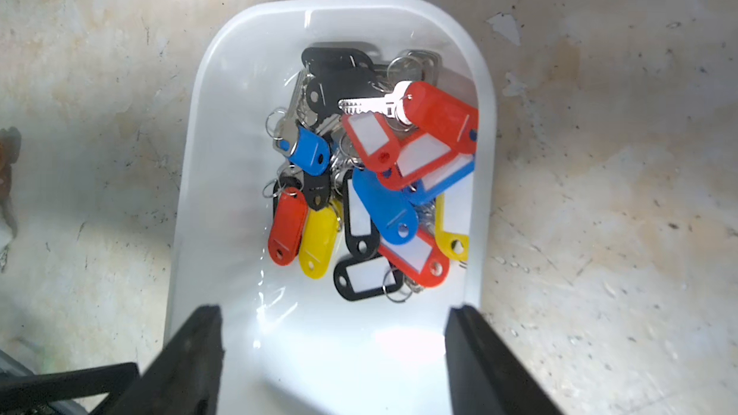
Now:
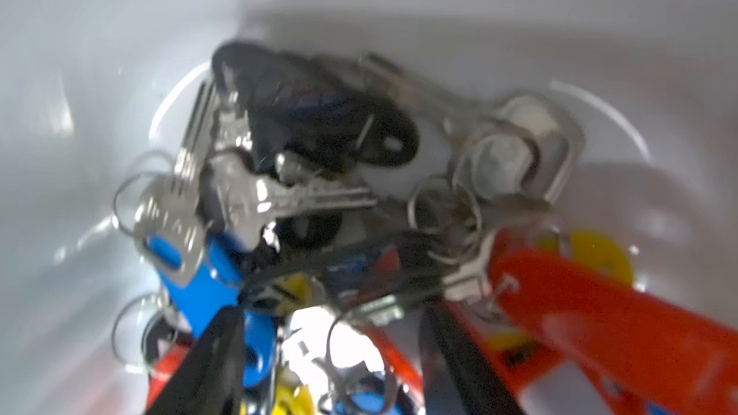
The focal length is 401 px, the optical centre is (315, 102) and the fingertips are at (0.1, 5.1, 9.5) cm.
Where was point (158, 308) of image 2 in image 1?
[281, 171]
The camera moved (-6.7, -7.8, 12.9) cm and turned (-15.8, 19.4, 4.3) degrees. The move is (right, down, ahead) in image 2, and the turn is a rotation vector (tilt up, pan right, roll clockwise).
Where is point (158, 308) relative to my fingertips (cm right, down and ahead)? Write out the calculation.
Same point in image 1: (281, 171)
Lens distortion: small
Corrected for the turn = (281, 171) rotated by (15.8, -19.4, -4.3) degrees = (136, 68)
Shift in y = 68 - 308 = -240 px
Pixels from centre = 68 - 102 = -34 px
Depth = (focal length × move down - pixels from centre × move ahead) / shift = (401 × (-7.8) - (-34) × 12.9) / (-240) = (-3127.8 - (-438.6)) / (-240) = -2689.2 / (-240) = 11.2 cm
Right of the camera ≈ -4.4 cm
Down from the camera ≈ 5.4 cm
Offset = (right, down, depth) - fingertips = (-4.4, 5.4, 11.2) - (0.1, 5.1, 9.5) = (-4.5, 0.3, 1.7) cm
Would closing now pinch that exact spot? maybe
